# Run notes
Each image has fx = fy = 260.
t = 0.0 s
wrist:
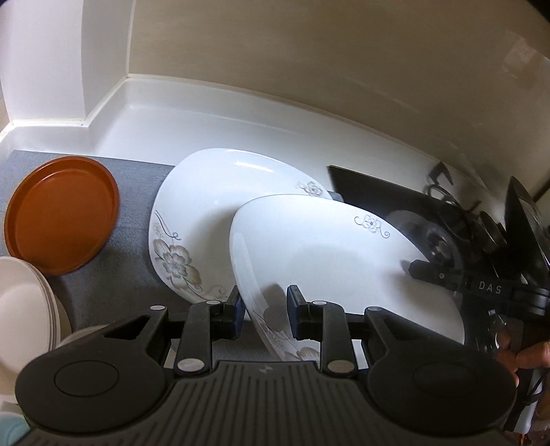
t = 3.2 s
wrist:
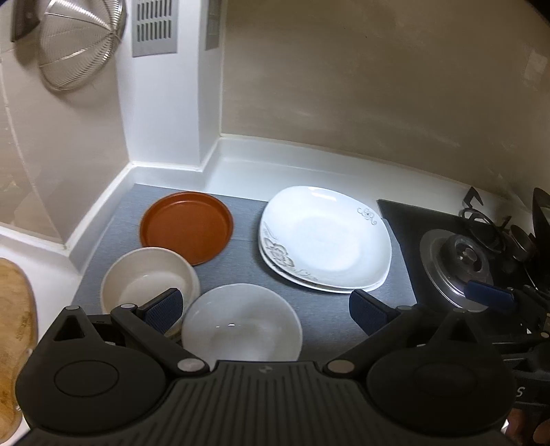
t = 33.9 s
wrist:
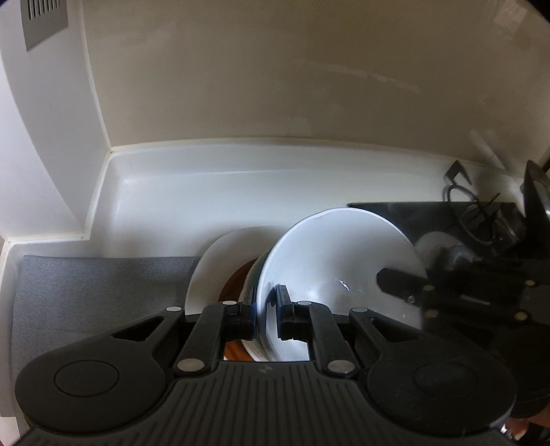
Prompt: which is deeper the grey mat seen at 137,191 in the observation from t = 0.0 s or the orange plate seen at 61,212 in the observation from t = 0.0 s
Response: I'd go with the grey mat.

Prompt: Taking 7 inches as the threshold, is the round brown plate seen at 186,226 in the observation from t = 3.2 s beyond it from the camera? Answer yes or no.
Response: yes

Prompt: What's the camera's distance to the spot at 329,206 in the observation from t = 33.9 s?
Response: About 15.1 inches.

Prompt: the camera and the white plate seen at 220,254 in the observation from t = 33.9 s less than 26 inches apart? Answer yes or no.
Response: yes

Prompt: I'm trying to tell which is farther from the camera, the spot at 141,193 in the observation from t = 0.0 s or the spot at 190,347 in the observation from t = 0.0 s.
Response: The spot at 141,193 in the observation from t = 0.0 s is the farther one.

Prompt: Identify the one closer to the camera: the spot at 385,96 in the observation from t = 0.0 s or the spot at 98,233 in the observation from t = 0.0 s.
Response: The spot at 98,233 in the observation from t = 0.0 s is closer.

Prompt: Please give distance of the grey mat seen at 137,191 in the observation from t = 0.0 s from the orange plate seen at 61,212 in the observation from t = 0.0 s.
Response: The distance is about 3.5 inches.

